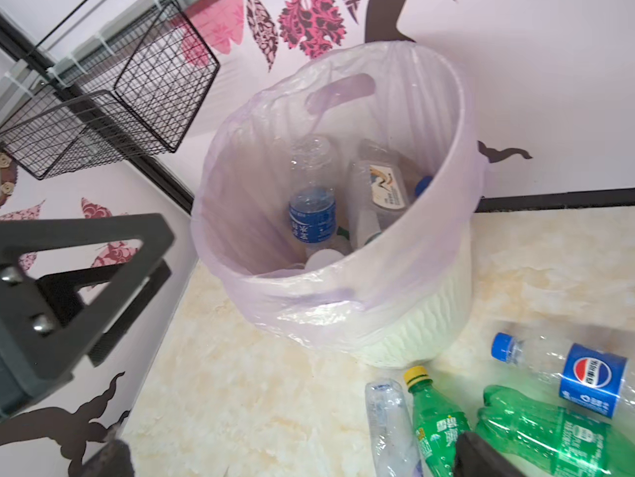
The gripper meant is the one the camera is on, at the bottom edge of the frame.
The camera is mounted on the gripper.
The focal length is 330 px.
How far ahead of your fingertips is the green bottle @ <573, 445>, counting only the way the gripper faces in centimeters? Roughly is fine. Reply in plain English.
Along the gripper's pointing direction, the green bottle @ <573, 445> lies ahead of the fingertips by 13 cm.
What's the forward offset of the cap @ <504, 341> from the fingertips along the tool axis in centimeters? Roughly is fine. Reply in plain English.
Counting only the direction the gripper points, the cap @ <504, 341> is ahead of the jaw tips by 25 cm.
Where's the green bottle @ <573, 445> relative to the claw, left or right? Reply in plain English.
To center on the green bottle @ <573, 445>, the arm must translate right.
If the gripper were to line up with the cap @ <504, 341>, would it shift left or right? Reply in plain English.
The side of the gripper that the cap @ <504, 341> is on is the right.
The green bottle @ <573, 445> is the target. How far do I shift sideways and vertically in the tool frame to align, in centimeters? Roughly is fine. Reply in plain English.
To center the green bottle @ <573, 445> on the tool axis, the gripper moves 26 cm right and 19 cm down.
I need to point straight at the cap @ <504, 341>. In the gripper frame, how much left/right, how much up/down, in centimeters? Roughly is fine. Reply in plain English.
In the gripper's own frame, pointing the fingers straight at the cap @ <504, 341> calls for a shift of 25 cm right and 16 cm down.
